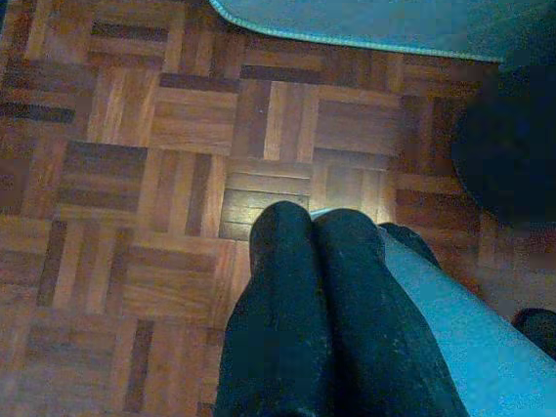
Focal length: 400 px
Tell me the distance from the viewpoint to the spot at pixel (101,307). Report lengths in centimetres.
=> It's 56.0 centimetres away.
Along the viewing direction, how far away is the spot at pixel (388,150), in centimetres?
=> Depth: 58.7 centimetres.
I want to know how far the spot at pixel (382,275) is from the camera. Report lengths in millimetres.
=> Maybe 66 millimetres.
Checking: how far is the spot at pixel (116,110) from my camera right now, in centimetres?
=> Depth: 60.5 centimetres.
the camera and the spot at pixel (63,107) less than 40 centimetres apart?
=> No.
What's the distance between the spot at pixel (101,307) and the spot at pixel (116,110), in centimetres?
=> I'd say 29.4 centimetres.
